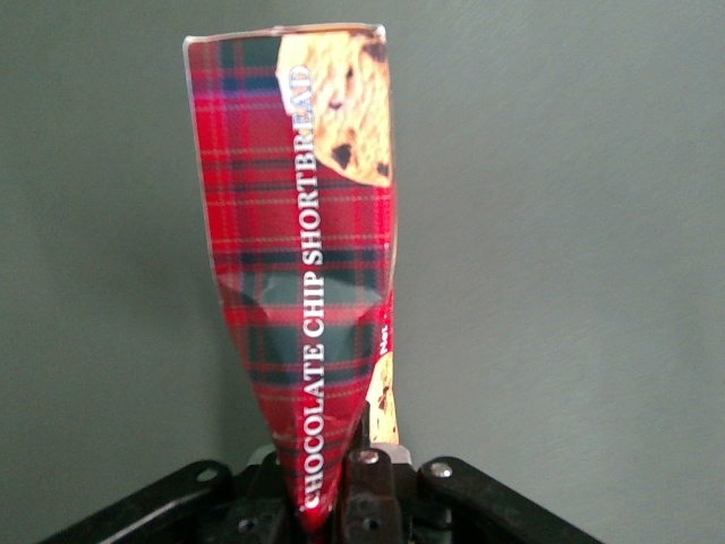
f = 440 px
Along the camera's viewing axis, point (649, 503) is 0.197 meters out.
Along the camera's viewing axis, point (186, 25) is 0.170 meters out.
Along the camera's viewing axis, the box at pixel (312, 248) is 0.088 meters out.
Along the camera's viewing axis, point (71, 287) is 0.185 meters out.
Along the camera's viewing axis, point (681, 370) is 0.186 meters out.
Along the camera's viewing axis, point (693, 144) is 0.170 meters out.
